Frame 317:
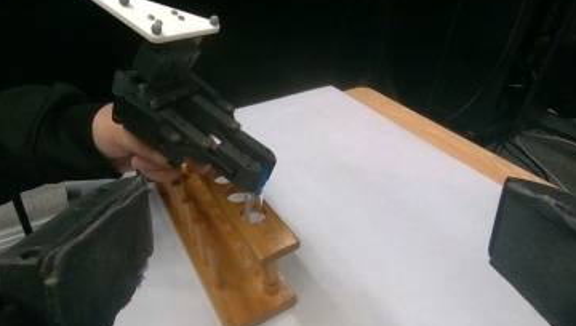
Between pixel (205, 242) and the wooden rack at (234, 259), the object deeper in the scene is the wooden rack at (234, 259).
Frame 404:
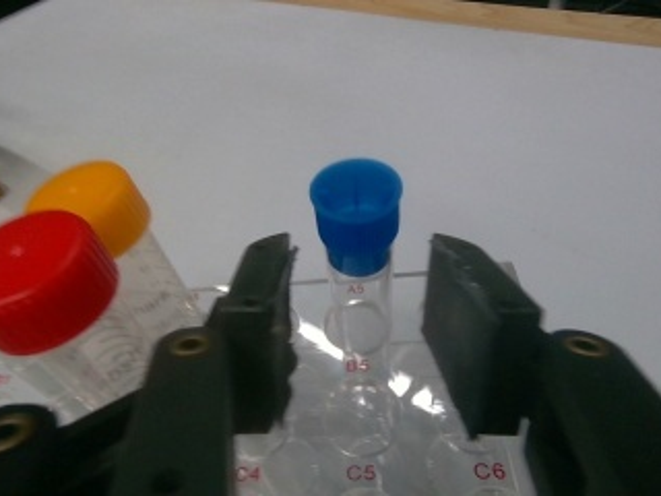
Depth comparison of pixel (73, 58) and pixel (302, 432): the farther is pixel (73, 58).
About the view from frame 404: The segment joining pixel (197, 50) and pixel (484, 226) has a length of 332 millimeters.
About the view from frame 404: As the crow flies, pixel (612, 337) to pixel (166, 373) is 180 millimeters.
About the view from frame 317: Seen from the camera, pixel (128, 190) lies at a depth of 79 millimeters.
